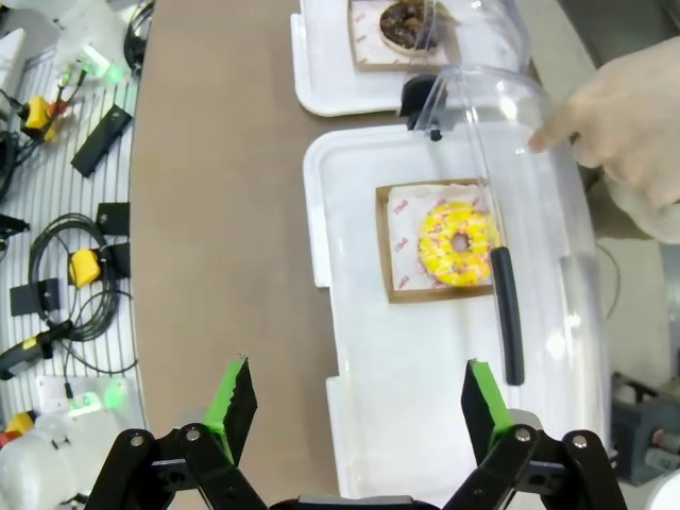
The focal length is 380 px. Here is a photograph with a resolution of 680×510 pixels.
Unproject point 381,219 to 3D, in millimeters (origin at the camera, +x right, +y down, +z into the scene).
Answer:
(47, -52, 444)

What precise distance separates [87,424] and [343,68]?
670mm

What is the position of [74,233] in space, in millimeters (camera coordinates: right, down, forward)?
(-506, -60, 609)

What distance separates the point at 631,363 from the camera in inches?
49.12

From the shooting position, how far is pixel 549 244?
434 mm

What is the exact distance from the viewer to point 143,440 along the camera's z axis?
0.295 feet

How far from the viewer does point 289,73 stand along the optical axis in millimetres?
484

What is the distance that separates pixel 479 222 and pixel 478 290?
0.251 feet

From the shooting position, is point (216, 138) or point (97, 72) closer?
point (216, 138)

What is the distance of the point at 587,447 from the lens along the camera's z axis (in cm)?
7.8

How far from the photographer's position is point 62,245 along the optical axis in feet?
2.01

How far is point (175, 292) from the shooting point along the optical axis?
0.45 metres

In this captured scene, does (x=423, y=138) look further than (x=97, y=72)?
No

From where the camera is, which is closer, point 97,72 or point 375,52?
point 375,52

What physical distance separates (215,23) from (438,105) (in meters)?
0.39

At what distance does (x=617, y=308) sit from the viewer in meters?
1.27

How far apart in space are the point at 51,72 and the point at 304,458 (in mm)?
1000

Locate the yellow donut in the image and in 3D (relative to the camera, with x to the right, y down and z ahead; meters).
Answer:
(458,245), at (0.132, -0.021, 0.421)
